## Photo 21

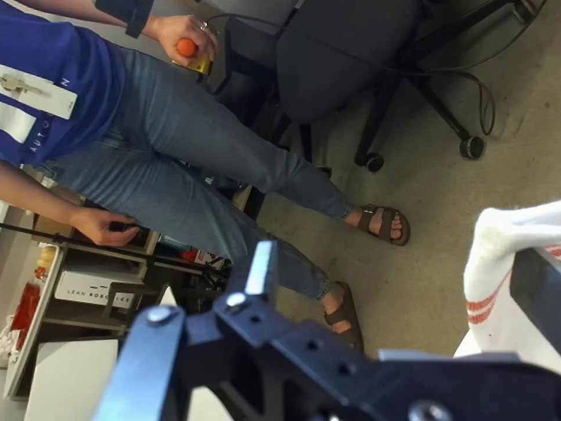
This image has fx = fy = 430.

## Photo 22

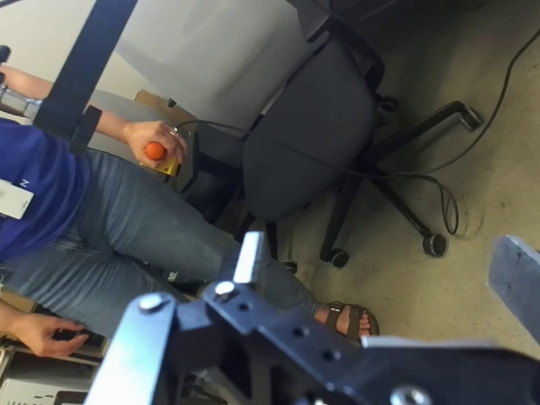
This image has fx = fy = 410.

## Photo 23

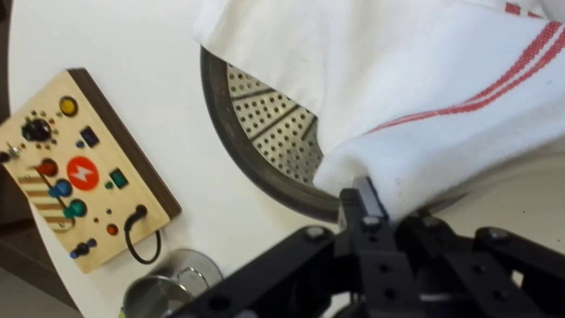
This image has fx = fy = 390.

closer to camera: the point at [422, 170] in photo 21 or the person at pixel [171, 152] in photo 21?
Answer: The person at pixel [171, 152] in photo 21
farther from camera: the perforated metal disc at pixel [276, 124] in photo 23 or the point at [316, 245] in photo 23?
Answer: The perforated metal disc at pixel [276, 124] in photo 23
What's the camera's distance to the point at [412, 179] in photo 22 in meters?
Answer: 1.57 metres
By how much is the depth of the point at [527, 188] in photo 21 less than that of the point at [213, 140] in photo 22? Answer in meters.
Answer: 0.36 metres
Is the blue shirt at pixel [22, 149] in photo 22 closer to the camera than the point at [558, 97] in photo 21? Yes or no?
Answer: Yes
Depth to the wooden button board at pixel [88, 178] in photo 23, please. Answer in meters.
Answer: 0.47 metres
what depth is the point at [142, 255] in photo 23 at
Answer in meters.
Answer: 0.50 metres
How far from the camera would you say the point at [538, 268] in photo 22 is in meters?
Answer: 0.13 metres
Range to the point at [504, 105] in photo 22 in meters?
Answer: 1.35 metres
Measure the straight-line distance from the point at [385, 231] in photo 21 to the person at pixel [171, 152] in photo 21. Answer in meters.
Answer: 0.83 metres
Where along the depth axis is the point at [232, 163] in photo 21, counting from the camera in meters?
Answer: 1.08 metres
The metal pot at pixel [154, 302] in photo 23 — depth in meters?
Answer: 0.44 metres
